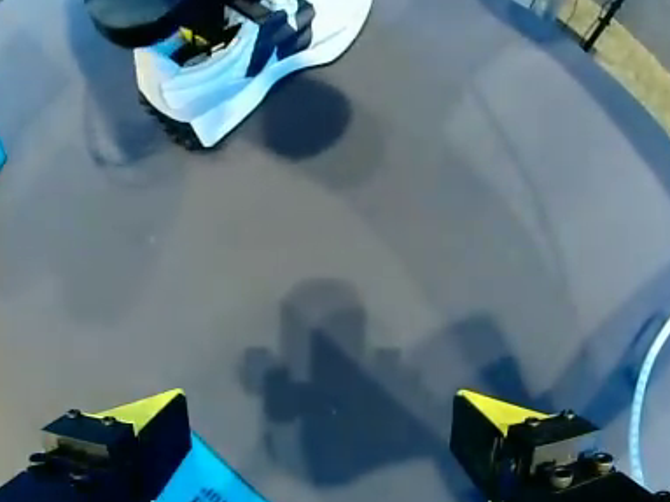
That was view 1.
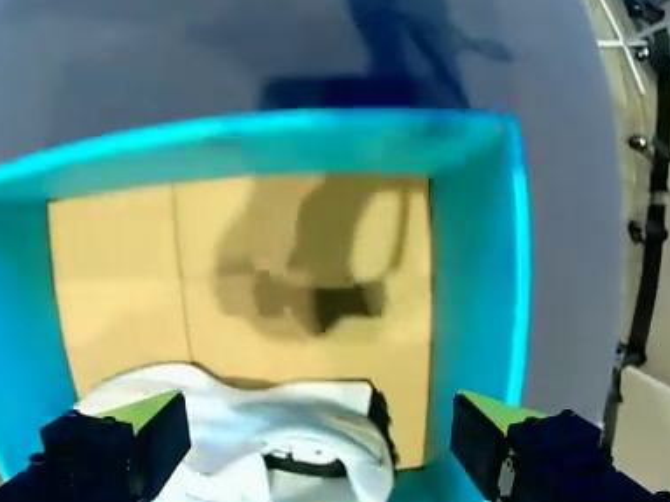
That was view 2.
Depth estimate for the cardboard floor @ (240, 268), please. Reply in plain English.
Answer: From where the picture was taken, the cardboard floor @ (240, 268) is about 0.297 meters away.
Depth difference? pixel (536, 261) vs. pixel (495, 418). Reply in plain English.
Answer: Along the optical axis, pixel (536, 261) is offset behind pixel (495, 418) by 0.228 meters.
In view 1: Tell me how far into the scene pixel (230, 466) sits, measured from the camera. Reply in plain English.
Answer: From where the picture was taken, pixel (230, 466) is about 0.270 meters away.
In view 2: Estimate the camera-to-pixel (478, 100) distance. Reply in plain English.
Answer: Looking through the camera, pixel (478, 100) is about 0.298 meters away.
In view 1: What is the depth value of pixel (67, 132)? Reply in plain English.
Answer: In camera coordinates, pixel (67, 132) has a depth of 0.353 meters.
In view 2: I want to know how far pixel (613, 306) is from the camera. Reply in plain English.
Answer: Seen from the camera, pixel (613, 306) lies at a depth of 0.323 meters.
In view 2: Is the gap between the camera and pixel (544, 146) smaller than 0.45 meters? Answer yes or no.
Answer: Yes.
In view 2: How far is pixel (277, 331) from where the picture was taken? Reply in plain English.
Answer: The distance from the camera to pixel (277, 331) is 0.301 meters.
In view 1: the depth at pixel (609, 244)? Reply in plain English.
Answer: Pixel (609, 244) has a depth from the camera of 0.307 meters.
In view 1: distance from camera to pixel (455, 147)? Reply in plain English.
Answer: Pixel (455, 147) has a depth from the camera of 0.331 meters.
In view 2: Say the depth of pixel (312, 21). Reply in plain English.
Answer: From the lens, pixel (312, 21) is about 0.285 meters away.
